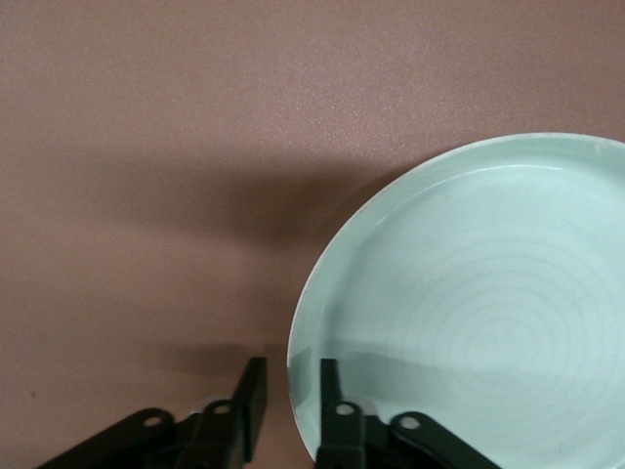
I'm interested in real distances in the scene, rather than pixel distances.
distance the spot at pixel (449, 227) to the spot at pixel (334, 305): 2.2 inches
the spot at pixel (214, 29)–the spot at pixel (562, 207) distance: 5.9 inches
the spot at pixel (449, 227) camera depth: 6.0 inches
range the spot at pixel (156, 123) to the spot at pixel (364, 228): 3.6 inches
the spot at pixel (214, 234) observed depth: 6.3 inches
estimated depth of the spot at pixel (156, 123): 5.9 inches
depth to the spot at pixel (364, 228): 6.0 inches
